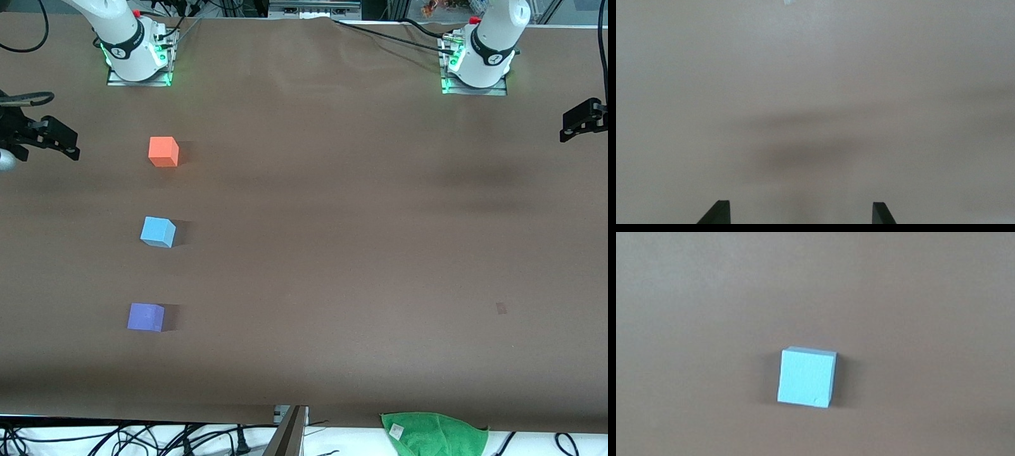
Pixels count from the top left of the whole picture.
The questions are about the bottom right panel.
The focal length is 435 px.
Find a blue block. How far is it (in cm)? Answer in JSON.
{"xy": [808, 377], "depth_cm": 48.3}
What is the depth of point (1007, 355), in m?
0.531
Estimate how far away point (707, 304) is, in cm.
54.2
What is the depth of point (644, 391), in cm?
56.7
